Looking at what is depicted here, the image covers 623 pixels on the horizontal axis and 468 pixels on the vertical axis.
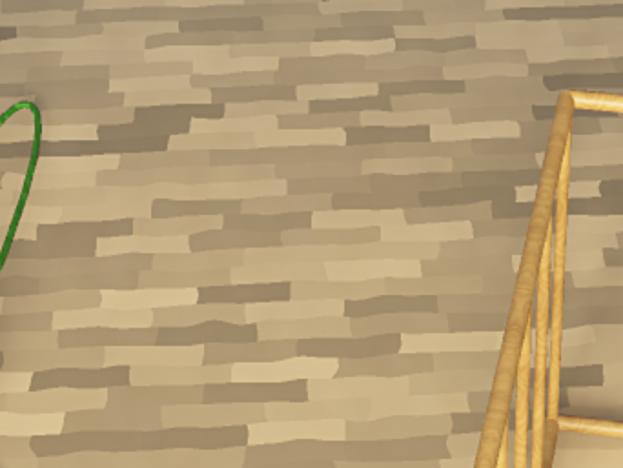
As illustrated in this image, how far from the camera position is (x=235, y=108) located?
113.2cm

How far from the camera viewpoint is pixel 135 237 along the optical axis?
105.0 centimetres

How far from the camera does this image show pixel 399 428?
3.075 feet

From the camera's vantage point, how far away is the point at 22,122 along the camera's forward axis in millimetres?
1129

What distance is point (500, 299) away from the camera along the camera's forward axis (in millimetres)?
1002
